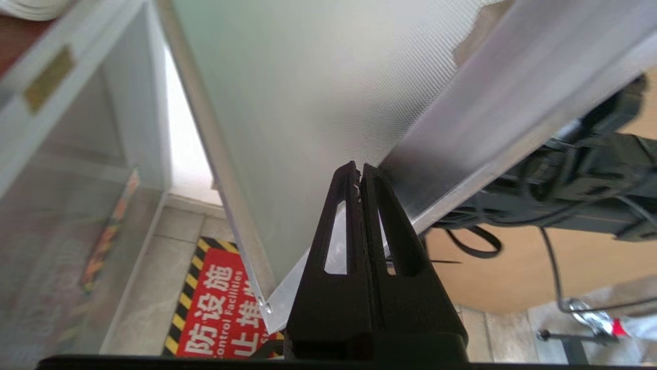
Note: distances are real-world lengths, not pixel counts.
Kindly provide the distance between point column 165, row 199 and point column 63, row 335. Answer in a sentence.
distance from point column 165, row 199 to point column 63, row 335 is roughly 584 mm

Tell me which of point column 55, row 245 and point column 177, row 166 is more distant from the lens. Answer in a sentence.
From the camera's viewpoint, the farther of point column 55, row 245 and point column 177, row 166 is point column 177, row 166.

Estimate depth: point column 69, row 253. Answer in a sentence.
The camera is separated from point column 69, row 253 by 496 mm.

